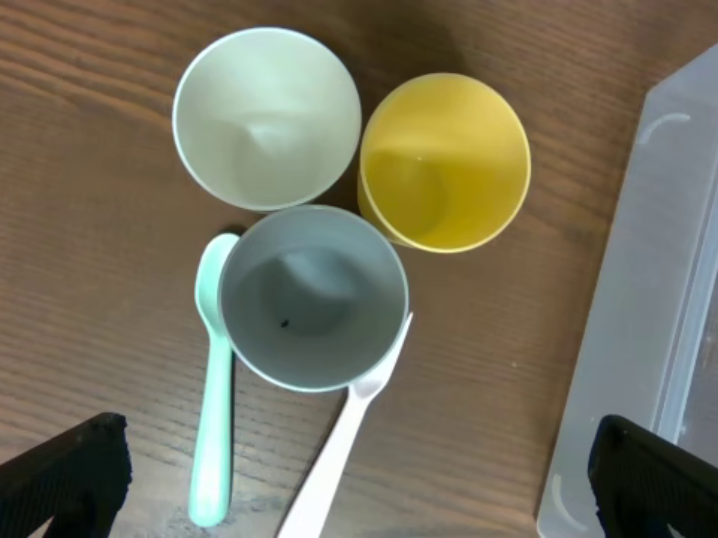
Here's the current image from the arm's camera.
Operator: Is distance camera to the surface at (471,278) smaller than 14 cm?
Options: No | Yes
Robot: No
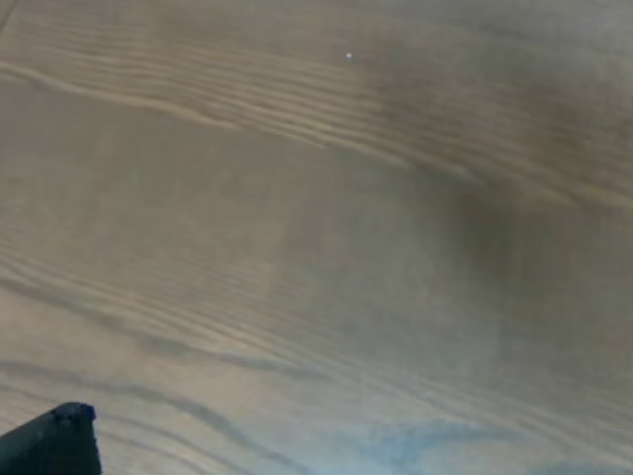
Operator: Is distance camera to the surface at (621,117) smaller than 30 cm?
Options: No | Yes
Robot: No
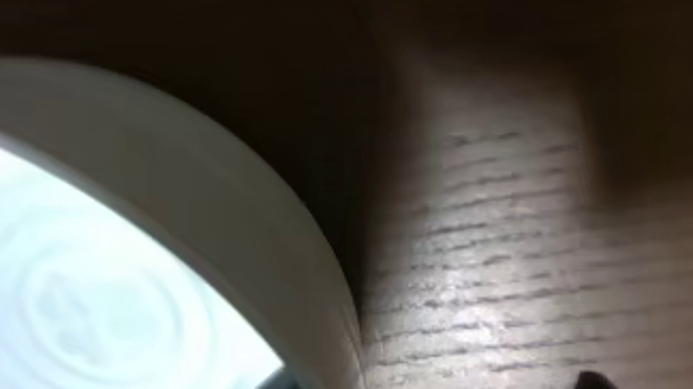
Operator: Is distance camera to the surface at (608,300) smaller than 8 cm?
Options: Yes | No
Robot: No
